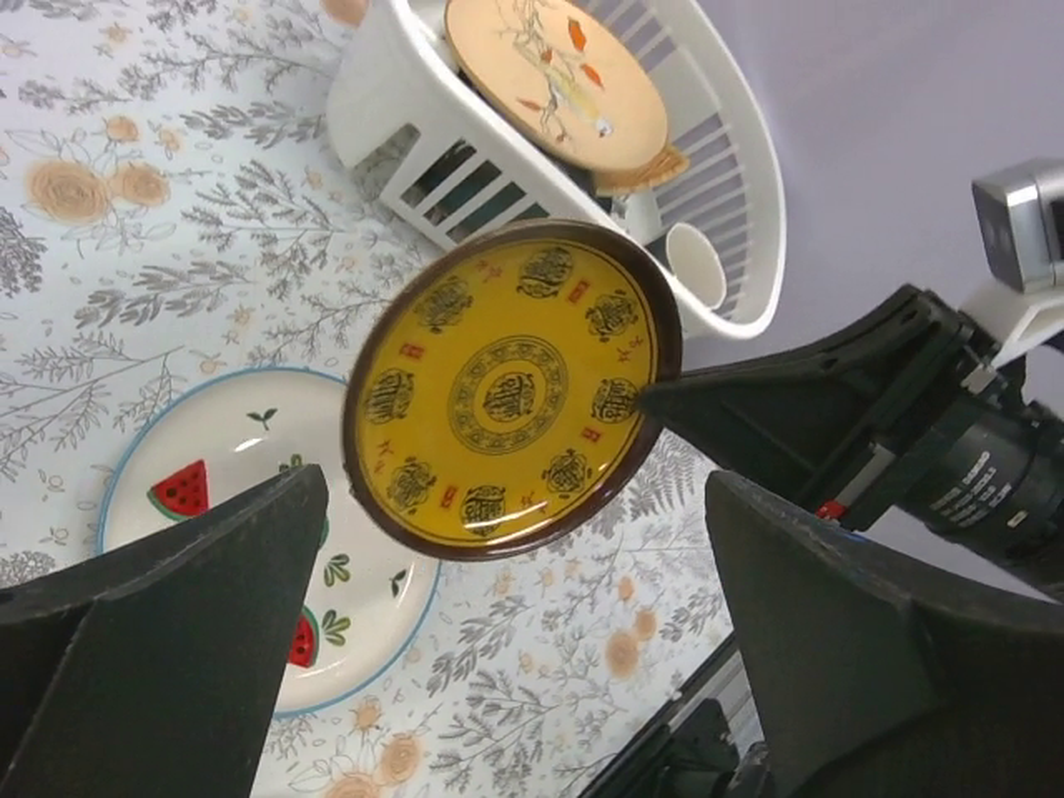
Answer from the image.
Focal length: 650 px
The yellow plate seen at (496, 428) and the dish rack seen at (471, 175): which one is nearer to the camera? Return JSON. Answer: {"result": "yellow plate"}
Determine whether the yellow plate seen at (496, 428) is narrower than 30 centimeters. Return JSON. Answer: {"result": true}
